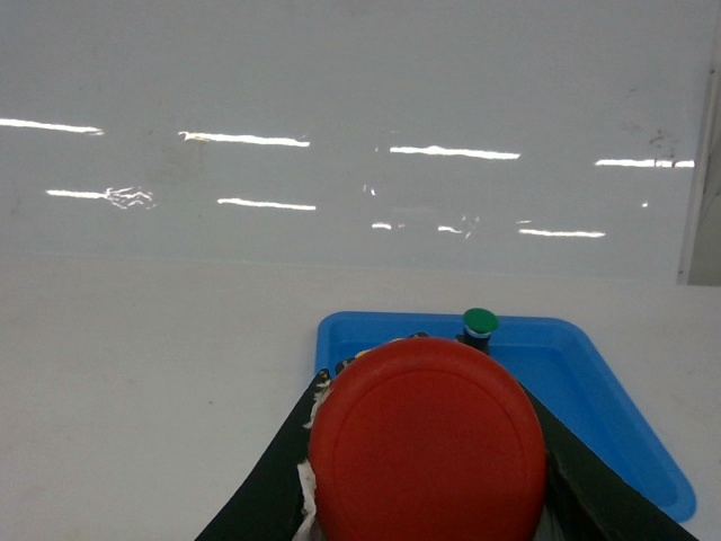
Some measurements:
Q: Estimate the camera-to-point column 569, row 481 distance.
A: 6.6 cm
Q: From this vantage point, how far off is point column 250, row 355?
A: 52.4 cm
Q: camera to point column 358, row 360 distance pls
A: 7.4 cm
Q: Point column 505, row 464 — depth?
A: 6.8 cm
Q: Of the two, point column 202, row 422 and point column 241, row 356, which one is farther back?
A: Point column 241, row 356
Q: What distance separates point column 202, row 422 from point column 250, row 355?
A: 9.9 cm
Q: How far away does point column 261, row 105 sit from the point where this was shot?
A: 64.6 cm
